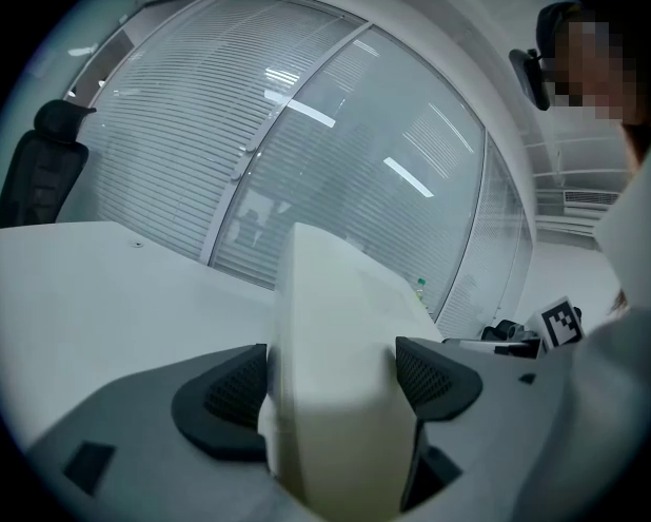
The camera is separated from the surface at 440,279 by 704 mm.
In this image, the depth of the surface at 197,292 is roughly 296 mm.
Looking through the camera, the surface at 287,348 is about 72 mm away.
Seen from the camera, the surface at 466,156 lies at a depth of 624 mm.
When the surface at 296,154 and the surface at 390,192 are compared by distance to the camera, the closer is the surface at 296,154.
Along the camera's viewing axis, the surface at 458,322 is 806 mm out.
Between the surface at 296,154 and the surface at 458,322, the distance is 1265 mm.
